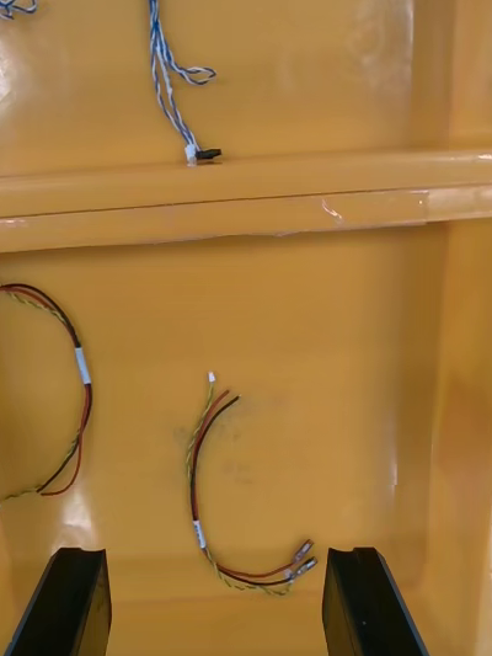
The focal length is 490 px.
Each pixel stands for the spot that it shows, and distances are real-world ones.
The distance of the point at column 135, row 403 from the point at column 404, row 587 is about 245 mm.
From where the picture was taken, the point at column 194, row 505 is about 330 mm away.
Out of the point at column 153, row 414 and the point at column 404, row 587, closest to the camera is the point at column 153, row 414.
